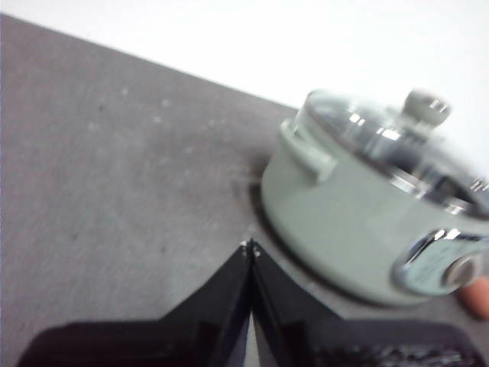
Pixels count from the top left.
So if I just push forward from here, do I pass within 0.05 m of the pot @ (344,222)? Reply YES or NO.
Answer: NO
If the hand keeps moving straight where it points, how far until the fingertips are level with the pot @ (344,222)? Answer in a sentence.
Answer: Along the tool axis, the pot @ (344,222) sits beyond the tool tip by 0.17 m.
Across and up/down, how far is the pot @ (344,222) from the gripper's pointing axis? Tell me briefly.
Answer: You'd move 0.09 m to the right and 0.07 m down.
